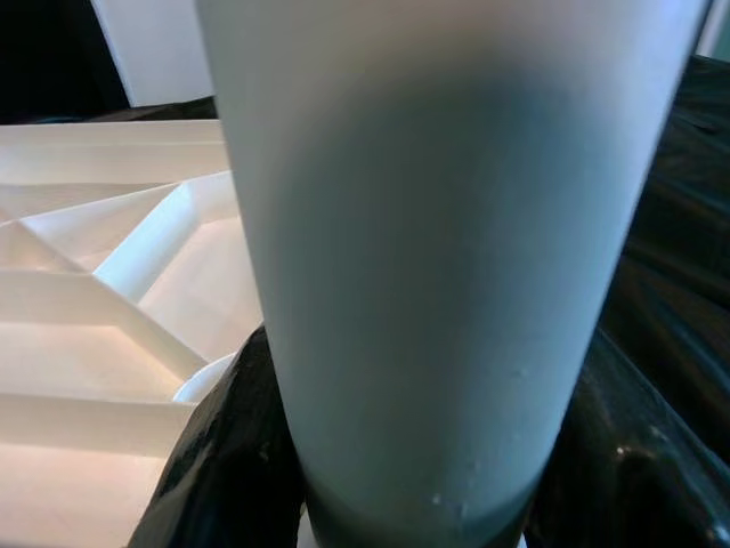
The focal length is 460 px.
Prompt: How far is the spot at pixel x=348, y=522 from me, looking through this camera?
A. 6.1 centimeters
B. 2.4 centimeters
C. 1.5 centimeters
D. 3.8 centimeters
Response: A

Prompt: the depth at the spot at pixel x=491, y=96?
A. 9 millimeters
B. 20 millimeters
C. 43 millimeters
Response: C

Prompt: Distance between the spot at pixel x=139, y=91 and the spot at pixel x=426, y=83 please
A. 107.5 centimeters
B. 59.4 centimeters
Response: B

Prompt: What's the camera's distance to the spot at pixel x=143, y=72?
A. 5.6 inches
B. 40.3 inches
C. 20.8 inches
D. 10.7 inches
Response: C

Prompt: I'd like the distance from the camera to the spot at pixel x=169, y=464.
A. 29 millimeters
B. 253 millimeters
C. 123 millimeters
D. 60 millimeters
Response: D

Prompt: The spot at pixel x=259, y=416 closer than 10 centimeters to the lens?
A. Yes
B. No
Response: A

